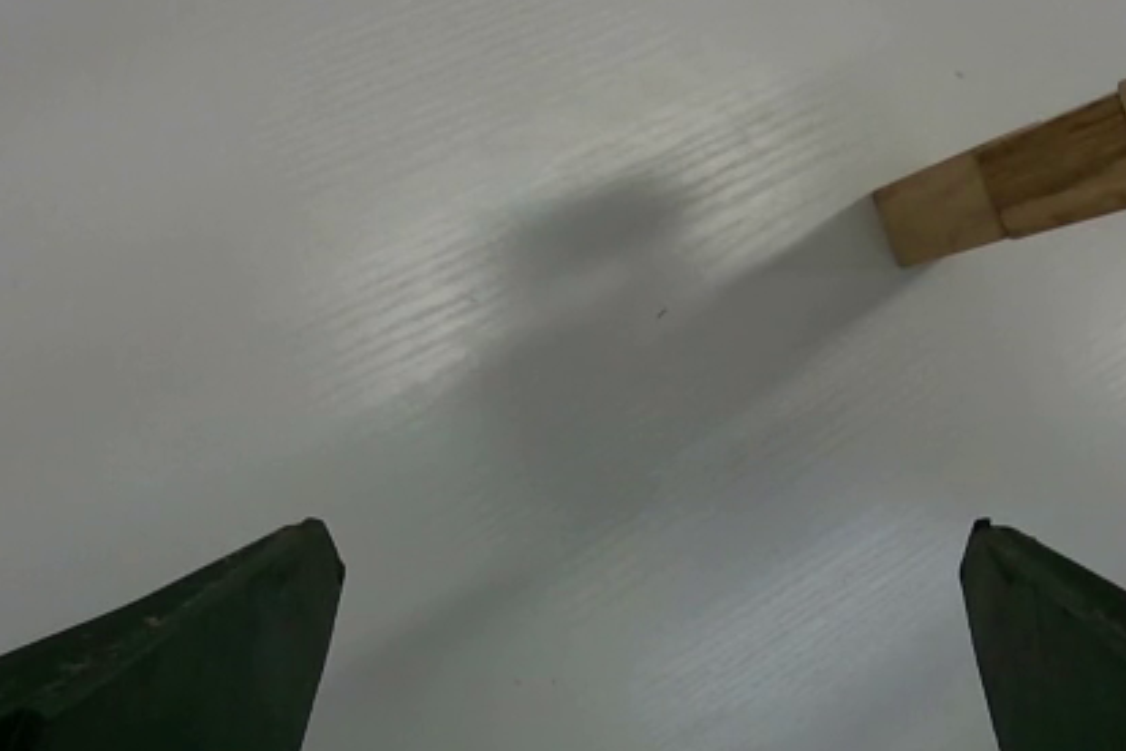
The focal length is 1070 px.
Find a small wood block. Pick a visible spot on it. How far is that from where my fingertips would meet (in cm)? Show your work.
Where the fingertips would meet: pixel (644, 550), depth ≈ 14.9 cm
Small wood block: pixel (939, 213), depth ≈ 34.7 cm
Forward = object depth - fingertip depth = 34.7 - 14.9 = 19.8 cm
Right of the fingertips ≈ 8.7 cm
Down from the fingertips ≈ -8.5 cm
Distance = √(forward² + right² + down²) = √(19.8² + 8.7² + (-8.5)²) = 23.2 cm
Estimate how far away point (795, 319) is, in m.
0.363
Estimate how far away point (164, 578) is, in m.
0.288
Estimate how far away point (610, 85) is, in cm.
34.0
